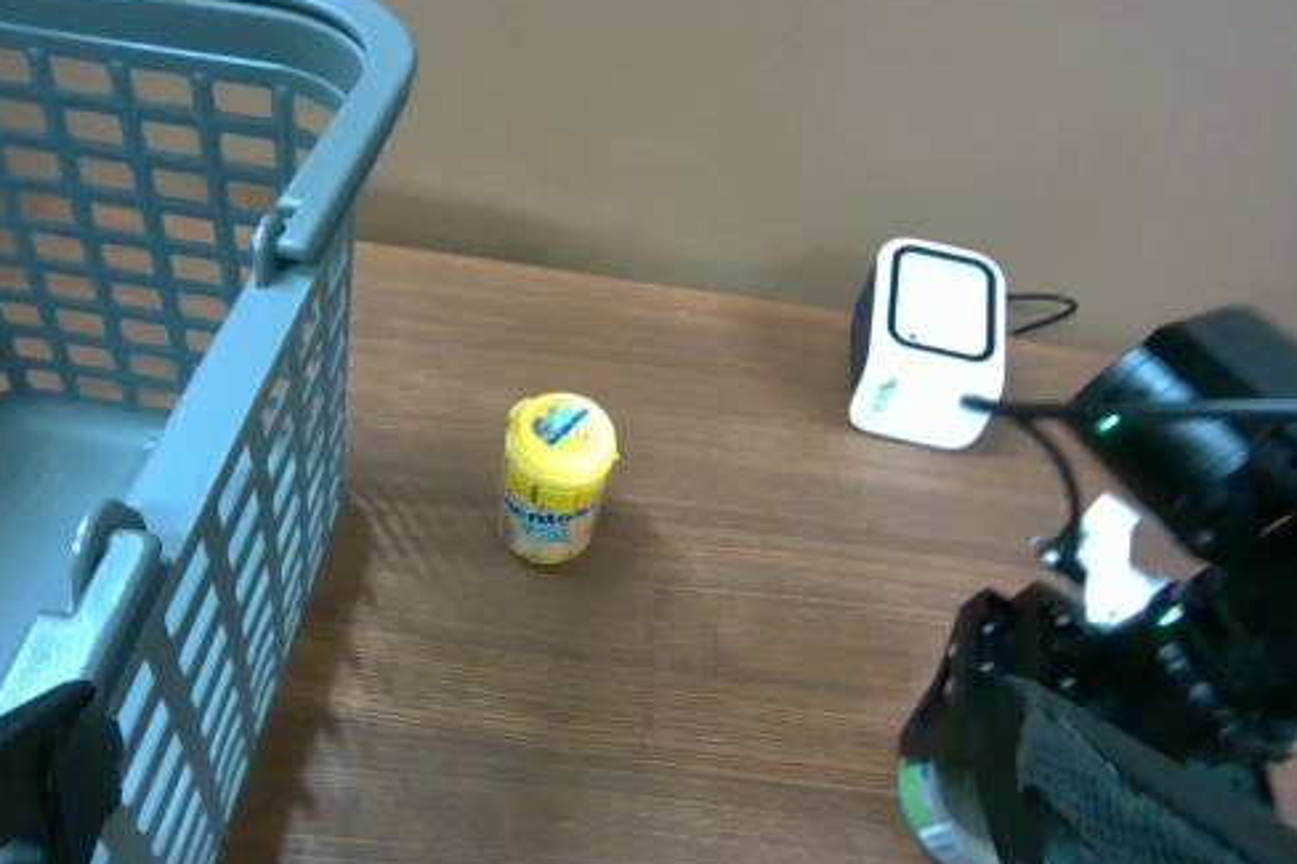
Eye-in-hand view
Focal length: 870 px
The can @ (562,437) width?
Answer: approx. 5.3cm
What is the distance between the camera and the can @ (562,437)?
Answer: approx. 43.8cm
